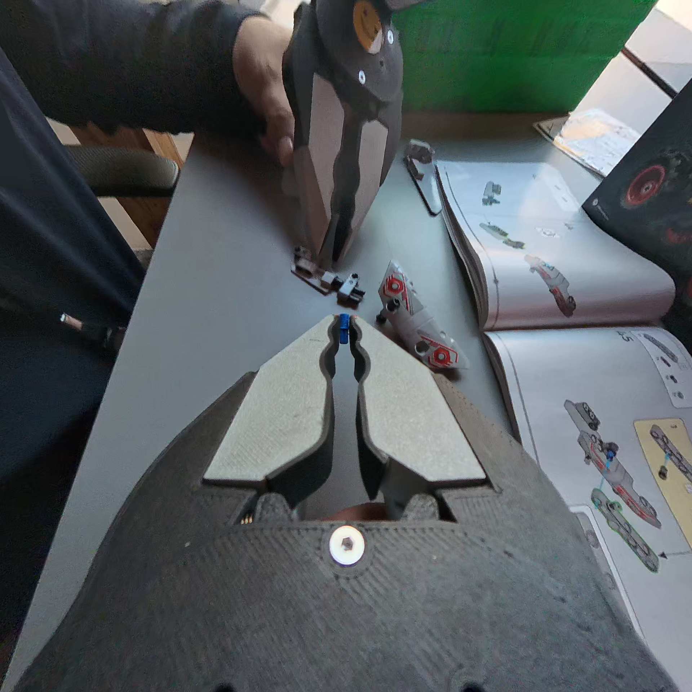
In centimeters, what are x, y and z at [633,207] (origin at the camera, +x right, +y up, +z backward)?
(21.9, 10.6, -22.1)

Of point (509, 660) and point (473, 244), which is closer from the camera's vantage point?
point (509, 660)

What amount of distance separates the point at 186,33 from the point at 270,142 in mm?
97

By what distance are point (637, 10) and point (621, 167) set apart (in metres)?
0.176

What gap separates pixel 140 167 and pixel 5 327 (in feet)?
1.002

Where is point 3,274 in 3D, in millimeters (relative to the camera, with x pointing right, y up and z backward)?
(-219, 46, -186)

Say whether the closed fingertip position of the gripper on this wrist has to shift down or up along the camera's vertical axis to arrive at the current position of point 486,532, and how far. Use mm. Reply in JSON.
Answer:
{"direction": "down", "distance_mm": 50}

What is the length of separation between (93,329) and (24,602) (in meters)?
0.235

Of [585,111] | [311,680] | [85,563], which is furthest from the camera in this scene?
[585,111]

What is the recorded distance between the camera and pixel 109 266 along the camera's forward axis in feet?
0.864

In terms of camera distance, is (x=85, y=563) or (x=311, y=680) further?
(x=85, y=563)

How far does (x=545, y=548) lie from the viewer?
5.3 centimetres

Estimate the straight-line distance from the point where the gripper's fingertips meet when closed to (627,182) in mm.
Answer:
255

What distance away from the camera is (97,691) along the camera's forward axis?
36 millimetres

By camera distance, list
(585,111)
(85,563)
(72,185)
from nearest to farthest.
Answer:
(85,563), (72,185), (585,111)

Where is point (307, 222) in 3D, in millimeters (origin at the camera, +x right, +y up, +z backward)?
(-26, 85, -198)

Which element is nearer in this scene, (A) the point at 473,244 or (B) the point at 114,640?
(B) the point at 114,640

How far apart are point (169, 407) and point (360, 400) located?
0.441ft

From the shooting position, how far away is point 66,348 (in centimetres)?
22.0

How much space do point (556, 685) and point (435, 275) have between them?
0.700 ft

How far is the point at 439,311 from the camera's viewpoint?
20.6 centimetres

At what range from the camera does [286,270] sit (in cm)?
21.7

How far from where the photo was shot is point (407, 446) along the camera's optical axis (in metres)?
0.072

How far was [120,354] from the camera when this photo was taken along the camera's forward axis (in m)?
0.180

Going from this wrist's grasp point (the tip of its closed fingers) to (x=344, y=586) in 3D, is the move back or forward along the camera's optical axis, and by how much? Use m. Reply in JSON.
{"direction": "back", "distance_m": 0.108}

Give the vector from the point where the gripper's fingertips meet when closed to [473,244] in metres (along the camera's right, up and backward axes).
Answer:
(0.093, 0.060, -0.058)

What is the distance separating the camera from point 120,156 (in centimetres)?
38.6
